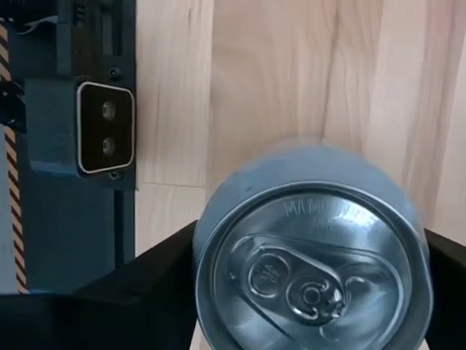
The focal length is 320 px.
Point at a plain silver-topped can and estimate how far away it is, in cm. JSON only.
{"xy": [311, 249], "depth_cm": 7.3}
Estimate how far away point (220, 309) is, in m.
0.07
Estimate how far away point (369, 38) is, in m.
0.17
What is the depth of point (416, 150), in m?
0.18
